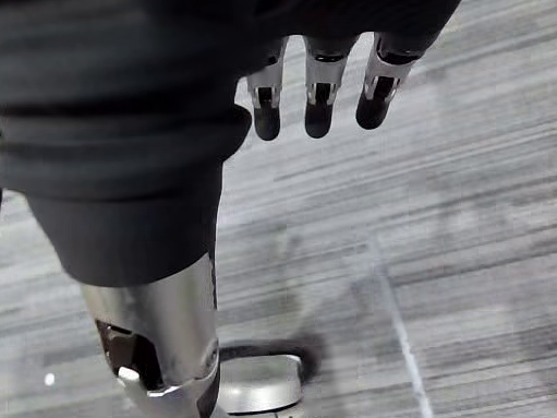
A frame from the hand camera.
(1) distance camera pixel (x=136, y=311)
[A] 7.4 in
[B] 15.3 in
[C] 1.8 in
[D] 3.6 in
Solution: A
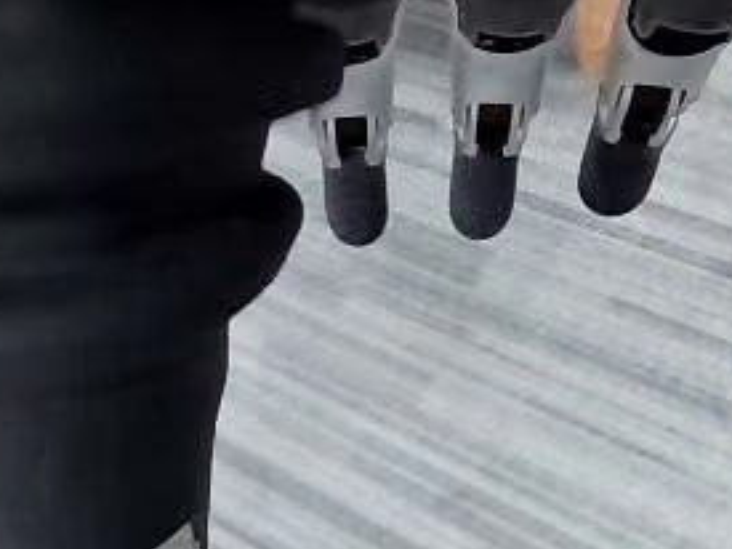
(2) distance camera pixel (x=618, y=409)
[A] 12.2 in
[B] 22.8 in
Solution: B
